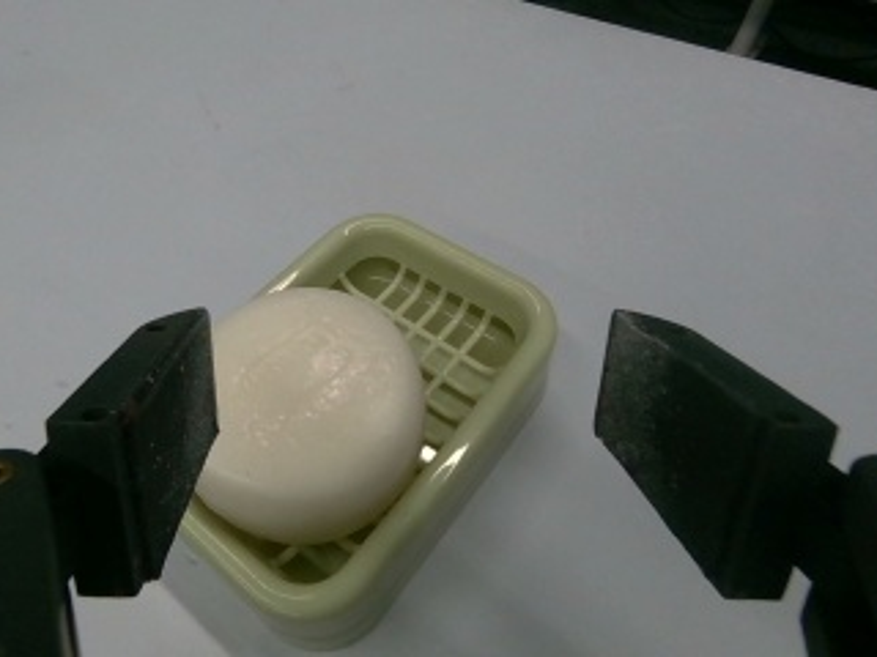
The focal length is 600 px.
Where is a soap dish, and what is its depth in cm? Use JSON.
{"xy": [472, 318], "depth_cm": 20.1}
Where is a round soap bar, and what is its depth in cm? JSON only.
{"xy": [308, 469], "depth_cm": 13.8}
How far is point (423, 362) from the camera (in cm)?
19.2
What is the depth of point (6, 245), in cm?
26.6
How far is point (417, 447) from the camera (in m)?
0.149
